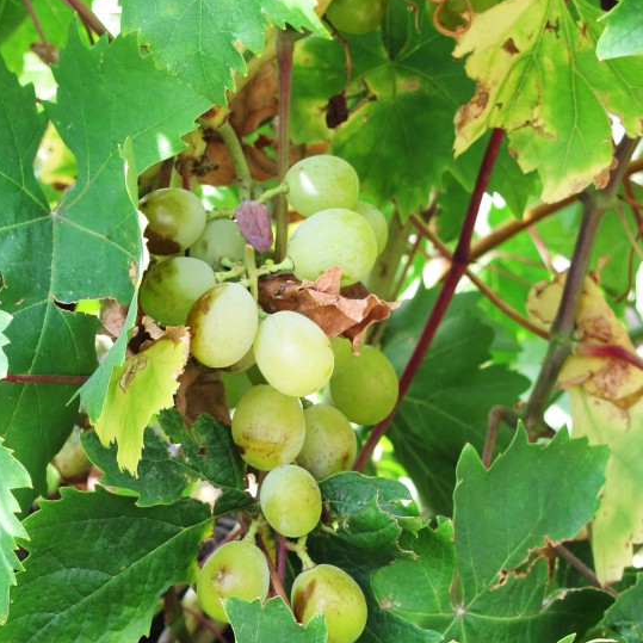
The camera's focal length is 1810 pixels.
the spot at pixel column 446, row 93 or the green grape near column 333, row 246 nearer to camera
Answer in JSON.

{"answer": "green grape near column 333, row 246"}

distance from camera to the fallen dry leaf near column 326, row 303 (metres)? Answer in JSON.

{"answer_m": 0.439}

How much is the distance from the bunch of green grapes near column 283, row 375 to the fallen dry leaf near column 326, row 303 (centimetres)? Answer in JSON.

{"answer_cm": 2.1}

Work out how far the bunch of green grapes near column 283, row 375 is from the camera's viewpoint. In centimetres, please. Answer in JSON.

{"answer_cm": 43.6}

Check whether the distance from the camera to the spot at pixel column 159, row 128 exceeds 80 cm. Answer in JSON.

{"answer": false}

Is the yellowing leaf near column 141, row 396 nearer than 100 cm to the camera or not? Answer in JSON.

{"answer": true}

